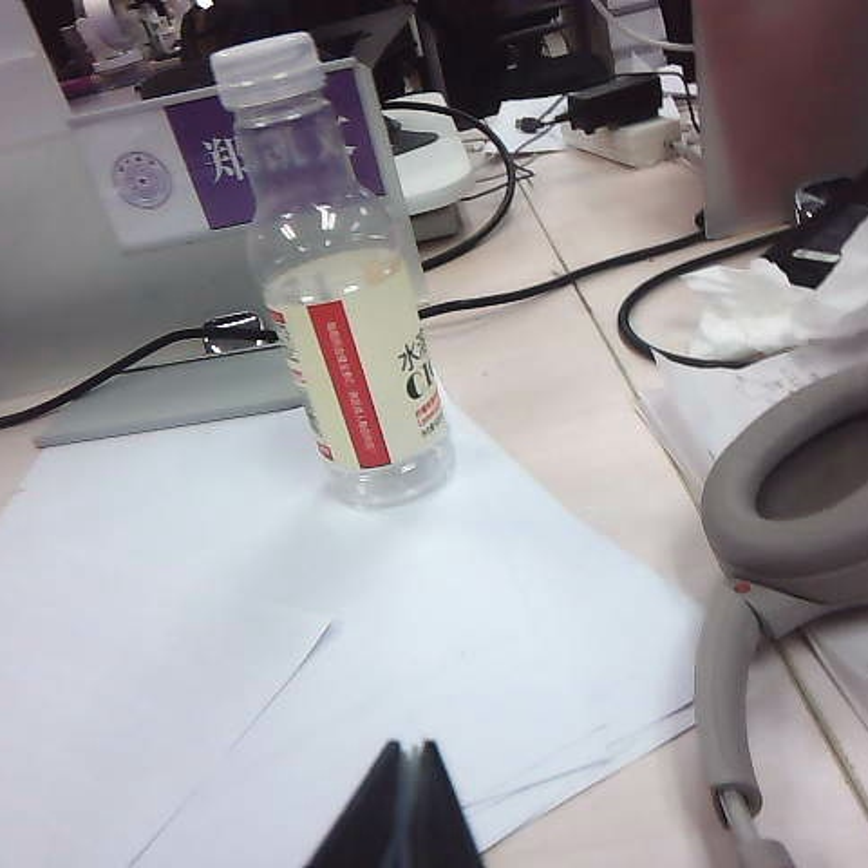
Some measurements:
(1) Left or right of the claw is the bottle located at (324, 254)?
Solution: Pretty sure it's left.
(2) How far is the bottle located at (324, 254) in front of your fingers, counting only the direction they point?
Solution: Close to 258 millimeters.
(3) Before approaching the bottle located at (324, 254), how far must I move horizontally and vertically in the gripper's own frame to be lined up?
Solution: You'd move 62 millimeters to the left and 31 millimeters down.
